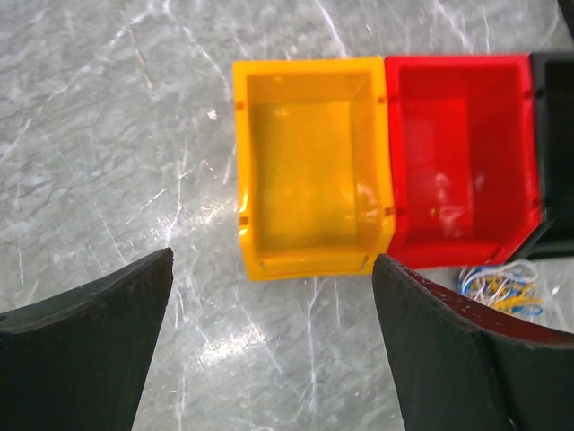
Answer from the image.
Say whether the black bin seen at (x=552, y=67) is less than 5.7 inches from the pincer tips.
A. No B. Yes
A

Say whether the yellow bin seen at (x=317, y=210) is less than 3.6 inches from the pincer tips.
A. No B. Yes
A

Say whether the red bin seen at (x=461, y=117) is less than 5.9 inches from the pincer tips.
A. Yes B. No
B

